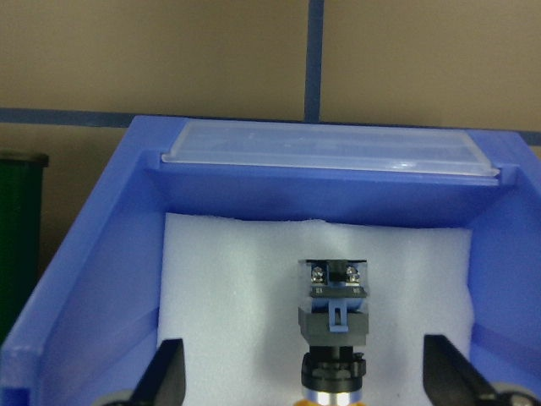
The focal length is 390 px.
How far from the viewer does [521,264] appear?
0.186m

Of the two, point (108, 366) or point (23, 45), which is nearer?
point (108, 366)

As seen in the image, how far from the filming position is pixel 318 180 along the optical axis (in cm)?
19.4

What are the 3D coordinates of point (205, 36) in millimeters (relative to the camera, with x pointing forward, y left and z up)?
(252, 45, 106)

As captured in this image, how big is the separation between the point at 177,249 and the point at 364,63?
0.166 metres

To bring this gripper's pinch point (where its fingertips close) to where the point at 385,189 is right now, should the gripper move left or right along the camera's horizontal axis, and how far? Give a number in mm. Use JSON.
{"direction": "right", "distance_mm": 45}

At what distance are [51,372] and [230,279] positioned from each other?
114 millimetres

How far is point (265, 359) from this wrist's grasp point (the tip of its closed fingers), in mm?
73

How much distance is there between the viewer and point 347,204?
0.698ft

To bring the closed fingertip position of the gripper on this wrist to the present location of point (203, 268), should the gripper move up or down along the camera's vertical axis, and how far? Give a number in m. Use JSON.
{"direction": "up", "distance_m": 0.021}

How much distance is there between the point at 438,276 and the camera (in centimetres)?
22.5

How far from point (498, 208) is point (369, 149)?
75mm

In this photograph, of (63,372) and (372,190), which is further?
(372,190)

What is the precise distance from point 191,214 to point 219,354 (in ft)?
0.269

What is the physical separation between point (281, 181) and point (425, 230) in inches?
3.66

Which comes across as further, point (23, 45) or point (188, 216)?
point (23, 45)

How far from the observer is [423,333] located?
0.223 meters

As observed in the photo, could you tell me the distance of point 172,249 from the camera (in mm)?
226

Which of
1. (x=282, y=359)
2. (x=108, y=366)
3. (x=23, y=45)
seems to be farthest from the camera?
(x=23, y=45)

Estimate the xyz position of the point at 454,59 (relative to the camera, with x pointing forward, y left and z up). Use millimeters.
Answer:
(254, -116, 92)

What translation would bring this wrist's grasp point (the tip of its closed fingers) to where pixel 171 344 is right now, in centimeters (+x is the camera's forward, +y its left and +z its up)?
(-2.2, 4.8, 0.9)

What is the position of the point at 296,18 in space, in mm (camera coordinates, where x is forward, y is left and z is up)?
(253, -14, 118)

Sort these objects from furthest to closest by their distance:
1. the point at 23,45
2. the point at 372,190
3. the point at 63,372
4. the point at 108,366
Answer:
the point at 23,45 → the point at 372,190 → the point at 108,366 → the point at 63,372

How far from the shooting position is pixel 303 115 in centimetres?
25.5

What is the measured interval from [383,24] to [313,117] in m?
0.076

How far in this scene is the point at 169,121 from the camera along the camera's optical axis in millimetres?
209

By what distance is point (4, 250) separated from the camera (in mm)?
181
